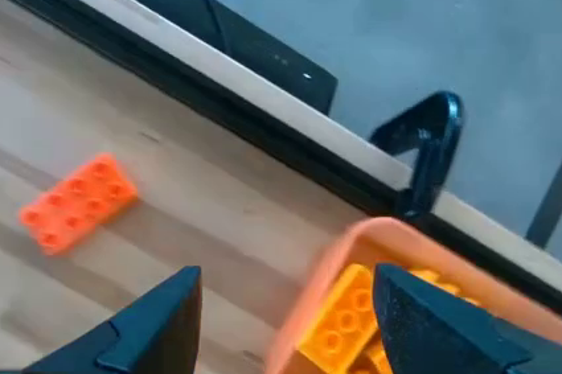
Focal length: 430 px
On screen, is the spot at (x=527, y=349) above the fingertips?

No.

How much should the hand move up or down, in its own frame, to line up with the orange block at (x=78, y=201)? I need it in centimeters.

Go 3.2 centimeters down.

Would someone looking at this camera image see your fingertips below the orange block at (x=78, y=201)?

Yes.

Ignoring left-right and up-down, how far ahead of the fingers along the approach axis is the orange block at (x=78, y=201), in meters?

0.150 meters or so.

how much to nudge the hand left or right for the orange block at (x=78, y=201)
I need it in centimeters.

Close to 11.6 centimeters to the left.

